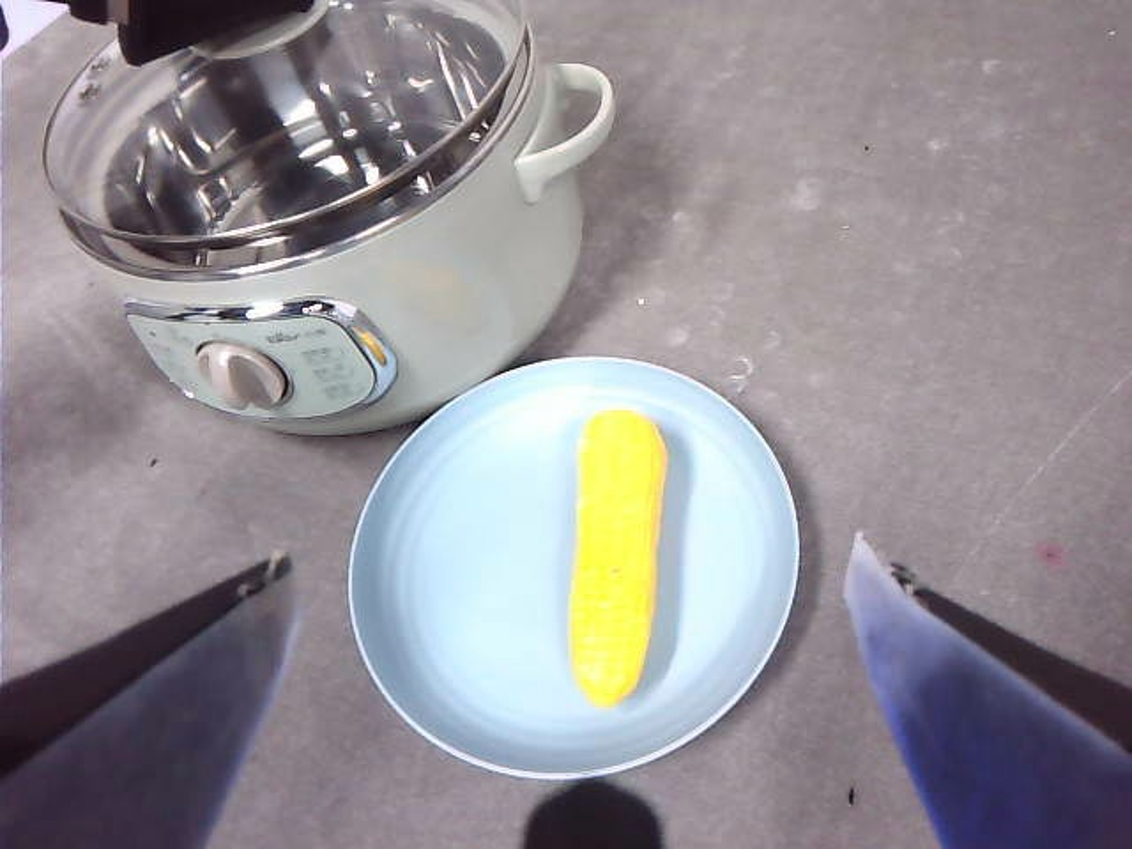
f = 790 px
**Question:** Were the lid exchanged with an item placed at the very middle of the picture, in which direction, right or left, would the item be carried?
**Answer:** left

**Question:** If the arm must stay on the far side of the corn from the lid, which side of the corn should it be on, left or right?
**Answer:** right

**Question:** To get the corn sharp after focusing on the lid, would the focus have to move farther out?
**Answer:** no

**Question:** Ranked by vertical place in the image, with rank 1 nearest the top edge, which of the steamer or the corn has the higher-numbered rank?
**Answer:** the corn

